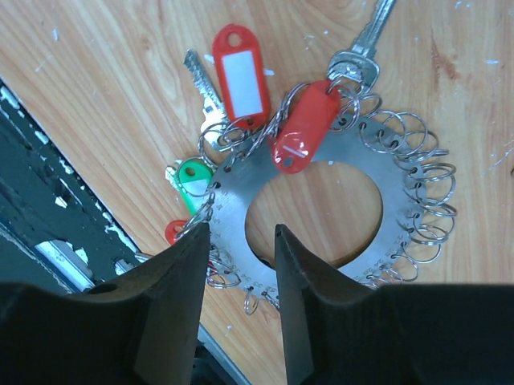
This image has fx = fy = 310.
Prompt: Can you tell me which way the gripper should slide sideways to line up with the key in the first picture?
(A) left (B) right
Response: B

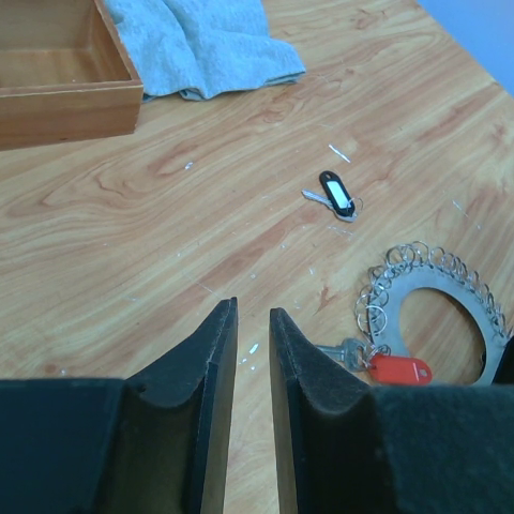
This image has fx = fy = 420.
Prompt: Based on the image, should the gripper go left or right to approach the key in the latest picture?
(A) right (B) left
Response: A

